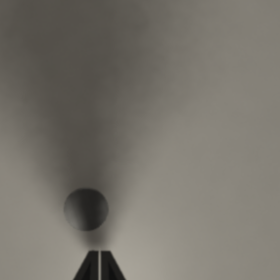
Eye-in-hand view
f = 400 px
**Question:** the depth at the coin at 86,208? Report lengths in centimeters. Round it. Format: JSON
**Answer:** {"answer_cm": 17}

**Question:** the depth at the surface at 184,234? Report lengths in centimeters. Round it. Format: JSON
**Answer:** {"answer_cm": 18}

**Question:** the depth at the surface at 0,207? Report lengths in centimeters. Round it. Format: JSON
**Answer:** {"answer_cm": 17}

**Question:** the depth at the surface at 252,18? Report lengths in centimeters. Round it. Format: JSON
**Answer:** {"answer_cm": 17}

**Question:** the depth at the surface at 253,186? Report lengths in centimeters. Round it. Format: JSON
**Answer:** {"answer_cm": 18}

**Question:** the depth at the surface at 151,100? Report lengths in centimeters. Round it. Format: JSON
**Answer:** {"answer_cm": 17}

